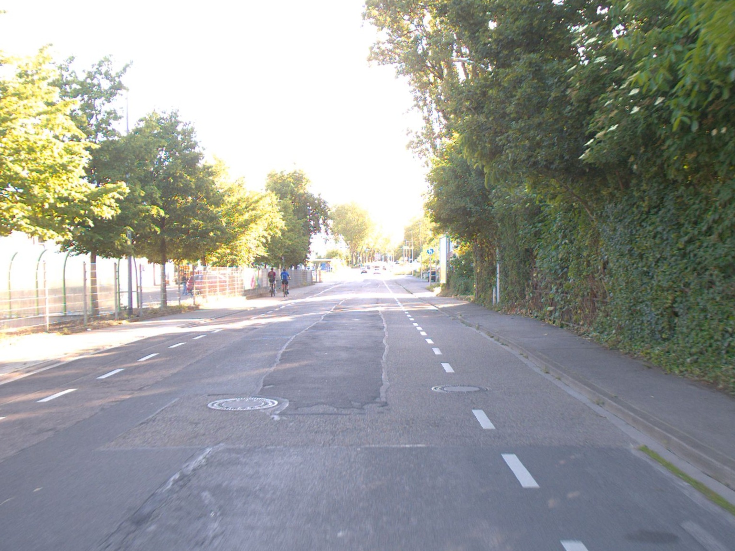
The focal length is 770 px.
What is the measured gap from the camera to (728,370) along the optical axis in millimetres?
9275

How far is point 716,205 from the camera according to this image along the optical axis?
9.82 meters

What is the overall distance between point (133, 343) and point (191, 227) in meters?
13.5

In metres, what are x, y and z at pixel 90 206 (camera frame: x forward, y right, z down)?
(16.96, -6.00, -1.41)

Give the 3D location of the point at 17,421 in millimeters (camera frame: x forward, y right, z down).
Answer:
(8002, -3545, 1409)

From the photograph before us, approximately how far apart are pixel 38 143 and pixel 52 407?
825cm

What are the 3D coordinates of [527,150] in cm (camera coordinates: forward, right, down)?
(1281, 268, -201)

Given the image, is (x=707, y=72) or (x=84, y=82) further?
(x=84, y=82)

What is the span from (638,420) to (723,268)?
317cm

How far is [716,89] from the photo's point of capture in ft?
26.9

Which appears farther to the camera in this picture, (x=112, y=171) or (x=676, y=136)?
(x=112, y=171)

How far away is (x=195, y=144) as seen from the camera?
30.8 meters

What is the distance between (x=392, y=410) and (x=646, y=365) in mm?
4438

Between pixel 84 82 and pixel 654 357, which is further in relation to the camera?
pixel 84 82

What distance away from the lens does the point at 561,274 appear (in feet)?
62.7

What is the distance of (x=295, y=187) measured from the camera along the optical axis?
80.2 metres

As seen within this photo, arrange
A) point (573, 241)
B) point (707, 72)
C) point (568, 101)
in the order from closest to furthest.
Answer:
point (707, 72)
point (568, 101)
point (573, 241)

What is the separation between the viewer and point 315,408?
8.25 metres

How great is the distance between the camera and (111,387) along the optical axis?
10227 mm

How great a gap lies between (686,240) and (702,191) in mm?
785

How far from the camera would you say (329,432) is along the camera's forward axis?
7128mm

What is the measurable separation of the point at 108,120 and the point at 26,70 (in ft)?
22.4

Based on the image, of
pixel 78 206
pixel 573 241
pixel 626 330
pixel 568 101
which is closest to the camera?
pixel 568 101
